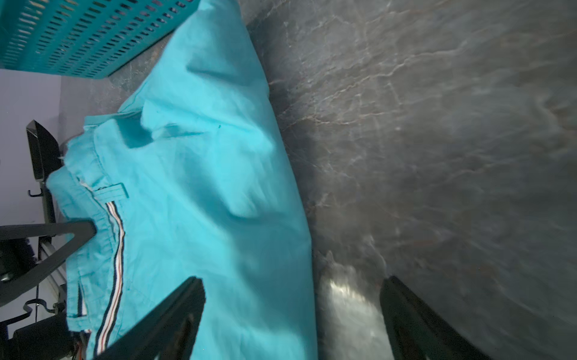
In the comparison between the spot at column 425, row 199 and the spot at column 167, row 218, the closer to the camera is the spot at column 425, row 199.
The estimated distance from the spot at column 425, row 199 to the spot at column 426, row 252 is 1 inch.
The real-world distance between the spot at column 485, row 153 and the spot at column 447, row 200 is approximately 1 inch.
